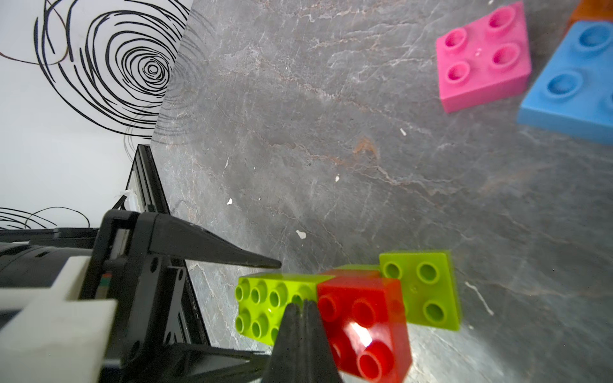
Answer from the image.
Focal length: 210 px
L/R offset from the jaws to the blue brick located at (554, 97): 9.5 centimetres right
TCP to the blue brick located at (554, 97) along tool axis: 2.5 centimetres
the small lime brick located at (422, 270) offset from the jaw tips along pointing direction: 1.1 centimetres
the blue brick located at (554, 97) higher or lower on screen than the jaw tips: higher
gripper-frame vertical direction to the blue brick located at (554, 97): up
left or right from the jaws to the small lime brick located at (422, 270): right
